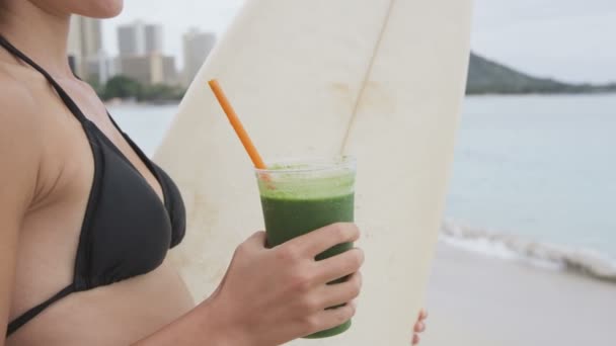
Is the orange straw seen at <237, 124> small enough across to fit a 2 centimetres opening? yes
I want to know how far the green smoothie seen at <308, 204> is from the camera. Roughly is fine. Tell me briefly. 74 centimetres or so.
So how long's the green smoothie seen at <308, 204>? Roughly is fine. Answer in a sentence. It's about 14 centimetres long.
